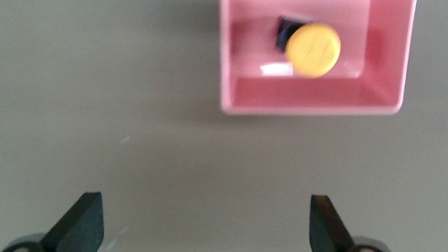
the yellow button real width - 0.040 meters
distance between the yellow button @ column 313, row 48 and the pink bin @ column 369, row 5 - 0.107 meters
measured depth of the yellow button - 0.259 meters
